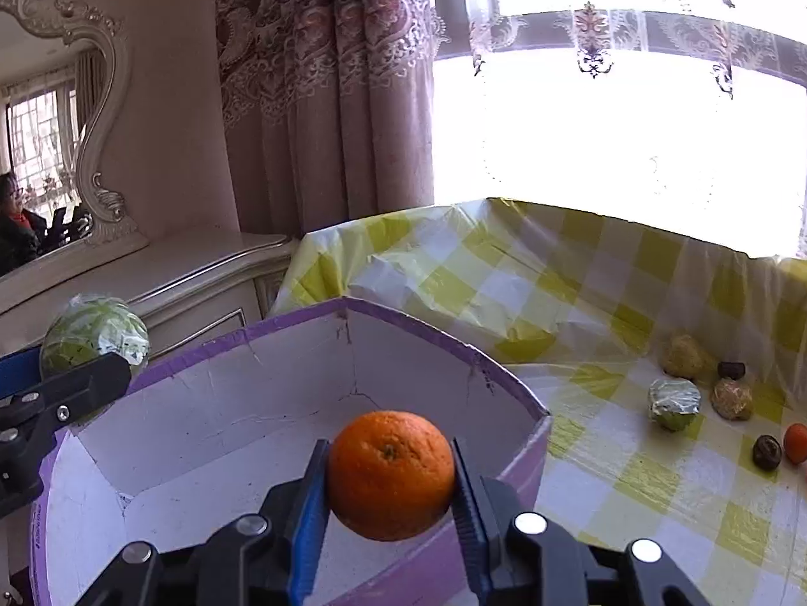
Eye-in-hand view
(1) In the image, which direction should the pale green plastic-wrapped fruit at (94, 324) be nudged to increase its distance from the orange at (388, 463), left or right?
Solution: left
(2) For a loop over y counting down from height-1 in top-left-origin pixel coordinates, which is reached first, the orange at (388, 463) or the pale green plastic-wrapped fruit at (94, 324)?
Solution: the orange
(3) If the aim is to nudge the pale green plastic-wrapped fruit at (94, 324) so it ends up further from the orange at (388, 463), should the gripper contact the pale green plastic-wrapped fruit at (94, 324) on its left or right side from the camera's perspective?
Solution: right
